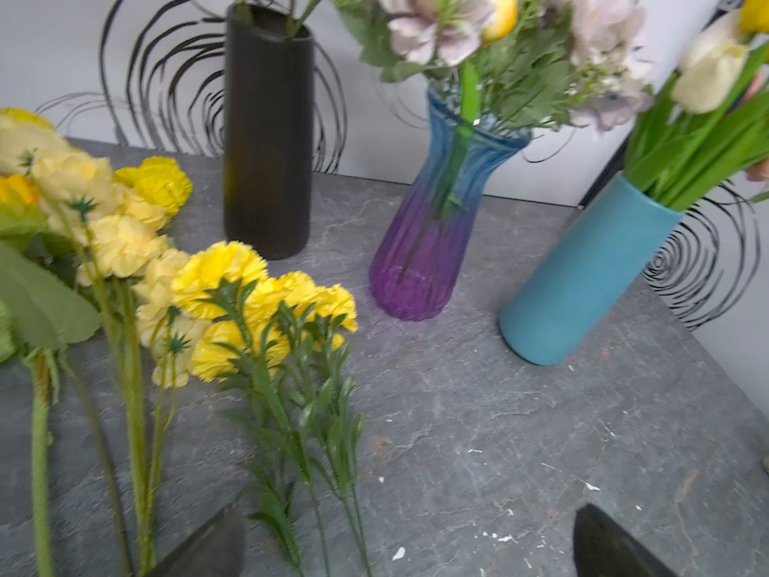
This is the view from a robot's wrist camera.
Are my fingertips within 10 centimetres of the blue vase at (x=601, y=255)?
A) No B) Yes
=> A
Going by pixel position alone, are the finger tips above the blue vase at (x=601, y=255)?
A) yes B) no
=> B
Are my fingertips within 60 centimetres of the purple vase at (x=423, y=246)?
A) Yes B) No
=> A
